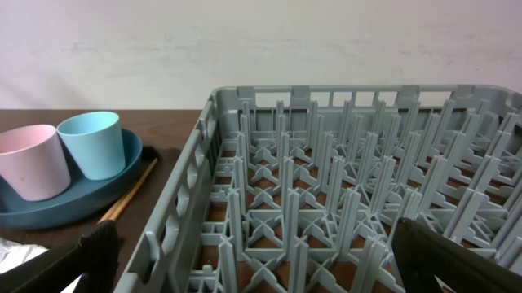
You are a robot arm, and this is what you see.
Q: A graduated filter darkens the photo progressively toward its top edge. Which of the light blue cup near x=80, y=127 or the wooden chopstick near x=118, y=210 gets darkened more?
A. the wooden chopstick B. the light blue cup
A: B
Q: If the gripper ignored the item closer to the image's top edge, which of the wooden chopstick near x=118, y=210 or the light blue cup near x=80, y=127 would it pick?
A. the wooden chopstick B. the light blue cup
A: A
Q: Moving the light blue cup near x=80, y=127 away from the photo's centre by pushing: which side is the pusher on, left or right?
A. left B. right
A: B
